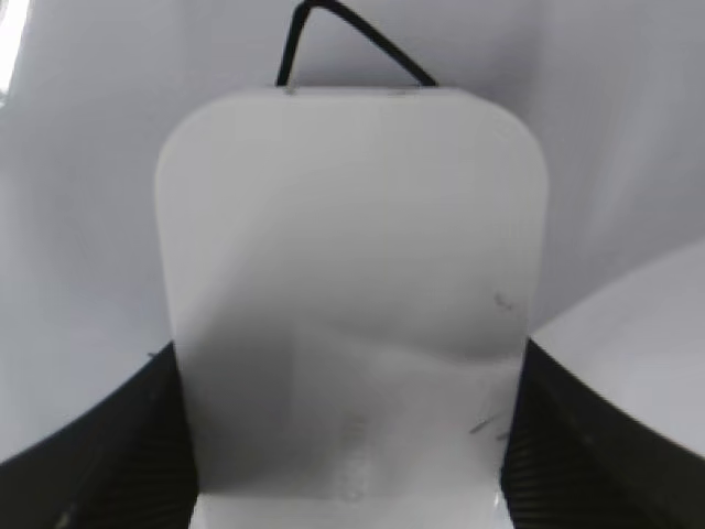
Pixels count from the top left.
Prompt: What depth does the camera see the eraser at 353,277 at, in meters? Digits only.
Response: 0.091

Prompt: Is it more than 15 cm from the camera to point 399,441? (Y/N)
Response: N

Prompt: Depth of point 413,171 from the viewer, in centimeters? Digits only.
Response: 8.4

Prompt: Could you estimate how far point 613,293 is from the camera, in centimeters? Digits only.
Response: 13.1

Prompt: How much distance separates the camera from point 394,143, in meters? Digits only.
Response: 0.082

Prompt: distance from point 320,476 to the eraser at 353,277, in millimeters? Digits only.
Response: 45

